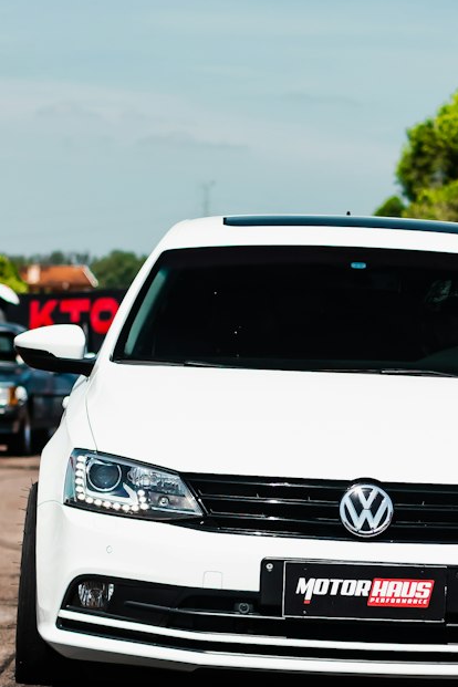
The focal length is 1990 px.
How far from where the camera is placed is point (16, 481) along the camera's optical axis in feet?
60.8

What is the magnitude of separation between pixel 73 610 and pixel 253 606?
0.64m

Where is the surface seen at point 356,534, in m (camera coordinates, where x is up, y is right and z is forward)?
(-0.57, 0.38, 5.89)

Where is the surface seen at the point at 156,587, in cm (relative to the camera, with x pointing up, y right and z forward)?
(-74, -22, 600)

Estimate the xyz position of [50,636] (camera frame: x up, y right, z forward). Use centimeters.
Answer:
(-92, -56, 627)

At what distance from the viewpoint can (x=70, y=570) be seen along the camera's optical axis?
6.18 m

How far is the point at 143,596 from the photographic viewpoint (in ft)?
19.8

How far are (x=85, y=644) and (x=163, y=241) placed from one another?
220 cm

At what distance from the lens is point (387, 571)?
5848 mm

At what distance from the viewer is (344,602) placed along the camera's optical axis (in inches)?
231

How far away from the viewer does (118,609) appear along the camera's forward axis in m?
6.10

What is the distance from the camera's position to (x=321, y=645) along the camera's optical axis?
589 cm

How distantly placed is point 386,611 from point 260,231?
240 centimetres

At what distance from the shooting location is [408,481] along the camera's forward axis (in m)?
5.90

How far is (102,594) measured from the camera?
614 cm

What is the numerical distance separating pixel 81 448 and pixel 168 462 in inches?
15.1
